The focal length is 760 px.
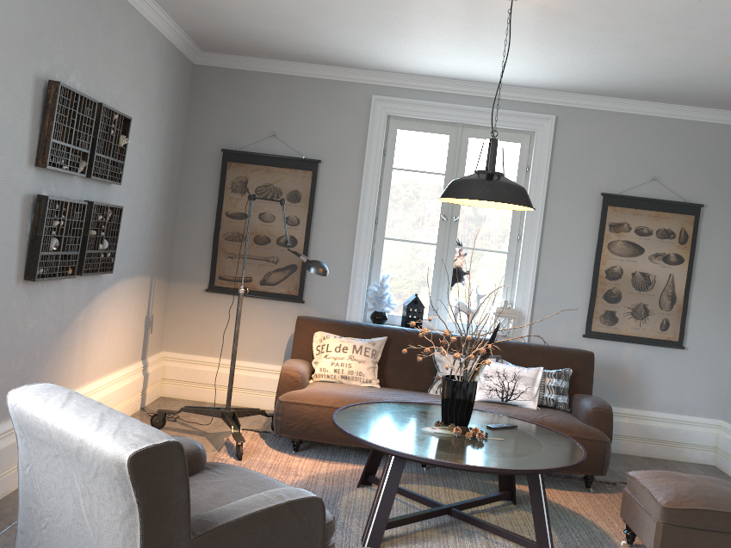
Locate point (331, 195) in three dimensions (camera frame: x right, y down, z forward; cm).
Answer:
(-27, -62, 603)

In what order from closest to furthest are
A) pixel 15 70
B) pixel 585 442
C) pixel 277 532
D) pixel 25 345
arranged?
pixel 277 532 < pixel 15 70 < pixel 25 345 < pixel 585 442

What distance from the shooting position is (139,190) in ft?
16.8

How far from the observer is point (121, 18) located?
445 cm

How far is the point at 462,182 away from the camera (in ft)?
12.4

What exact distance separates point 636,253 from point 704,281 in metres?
0.59

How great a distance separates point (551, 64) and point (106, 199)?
3.00 meters

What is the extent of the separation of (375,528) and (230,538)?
1388 millimetres

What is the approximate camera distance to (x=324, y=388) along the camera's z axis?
4.92 m

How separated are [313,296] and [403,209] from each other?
3.25ft

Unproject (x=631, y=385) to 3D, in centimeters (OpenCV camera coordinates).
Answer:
(209, 88, 600)

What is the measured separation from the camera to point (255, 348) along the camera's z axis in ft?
20.0

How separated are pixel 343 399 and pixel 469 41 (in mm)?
2389

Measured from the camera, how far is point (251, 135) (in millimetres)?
6035

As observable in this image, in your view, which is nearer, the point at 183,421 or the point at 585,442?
the point at 585,442

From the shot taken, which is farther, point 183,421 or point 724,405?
point 724,405

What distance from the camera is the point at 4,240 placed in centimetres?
342

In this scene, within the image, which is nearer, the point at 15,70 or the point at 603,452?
the point at 15,70

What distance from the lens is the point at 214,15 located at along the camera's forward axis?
16.0 ft

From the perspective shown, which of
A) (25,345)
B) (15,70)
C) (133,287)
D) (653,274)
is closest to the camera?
(15,70)

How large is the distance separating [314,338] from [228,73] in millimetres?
2258

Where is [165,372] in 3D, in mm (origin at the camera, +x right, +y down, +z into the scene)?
(-1587, 786, 6075)

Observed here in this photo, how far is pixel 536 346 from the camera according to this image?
5450mm
